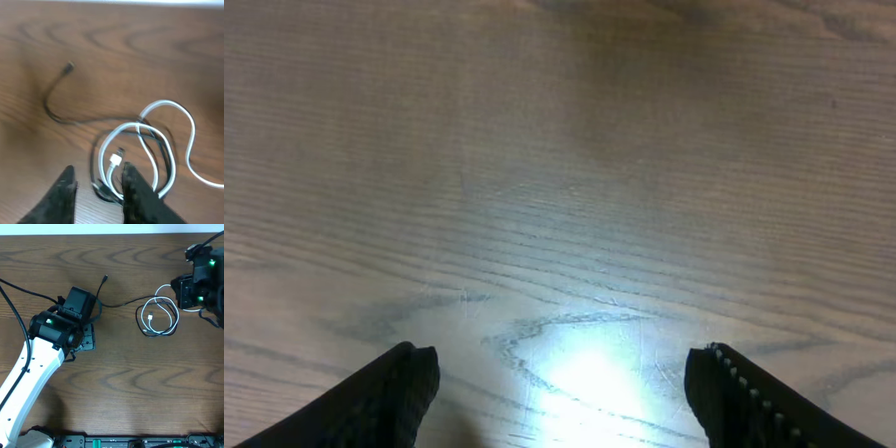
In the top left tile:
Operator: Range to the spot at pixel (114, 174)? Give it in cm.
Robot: About 35.2 cm.
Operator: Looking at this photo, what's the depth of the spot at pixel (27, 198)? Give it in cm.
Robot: The depth is 36.3 cm.
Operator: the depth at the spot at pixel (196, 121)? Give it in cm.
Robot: Close to 35.8 cm.
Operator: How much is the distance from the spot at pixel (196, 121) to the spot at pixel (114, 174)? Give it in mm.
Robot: ~168 mm
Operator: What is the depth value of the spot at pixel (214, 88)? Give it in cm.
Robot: Around 37.1 cm.
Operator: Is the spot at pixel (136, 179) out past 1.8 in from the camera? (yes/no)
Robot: yes
